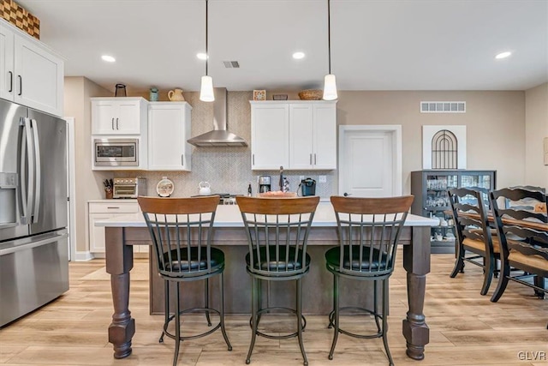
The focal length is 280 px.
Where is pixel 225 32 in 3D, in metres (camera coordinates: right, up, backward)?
(-0.49, 1.51, -2.78)

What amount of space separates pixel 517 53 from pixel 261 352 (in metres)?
4.25

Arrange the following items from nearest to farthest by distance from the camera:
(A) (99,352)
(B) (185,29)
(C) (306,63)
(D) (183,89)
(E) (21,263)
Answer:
(A) (99,352) → (E) (21,263) → (B) (185,29) → (C) (306,63) → (D) (183,89)

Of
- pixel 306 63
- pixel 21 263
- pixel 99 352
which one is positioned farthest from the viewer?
pixel 306 63

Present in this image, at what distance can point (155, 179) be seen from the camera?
4594 millimetres

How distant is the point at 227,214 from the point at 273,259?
0.53 metres

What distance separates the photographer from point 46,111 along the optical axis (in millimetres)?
2545

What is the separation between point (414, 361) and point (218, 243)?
1.44 meters

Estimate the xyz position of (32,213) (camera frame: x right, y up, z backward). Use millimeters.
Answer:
(-2018, -257, -2305)

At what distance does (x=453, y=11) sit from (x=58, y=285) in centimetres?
443

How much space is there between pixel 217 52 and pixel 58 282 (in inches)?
114

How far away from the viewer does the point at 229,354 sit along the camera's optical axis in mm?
1806

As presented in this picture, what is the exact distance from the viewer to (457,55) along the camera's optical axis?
3316 millimetres

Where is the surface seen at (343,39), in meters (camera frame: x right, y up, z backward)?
(0.74, 1.51, -2.92)

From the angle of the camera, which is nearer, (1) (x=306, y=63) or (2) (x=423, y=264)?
(2) (x=423, y=264)

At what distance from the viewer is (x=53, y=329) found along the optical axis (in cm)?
212

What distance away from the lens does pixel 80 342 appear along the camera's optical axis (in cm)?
195

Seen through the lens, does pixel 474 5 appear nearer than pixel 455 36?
Yes

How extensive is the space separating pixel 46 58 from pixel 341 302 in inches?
134

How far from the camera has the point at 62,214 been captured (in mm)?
2689

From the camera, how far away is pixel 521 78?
13.3ft

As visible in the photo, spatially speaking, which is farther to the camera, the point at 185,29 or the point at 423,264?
the point at 185,29

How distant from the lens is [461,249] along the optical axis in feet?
10.2
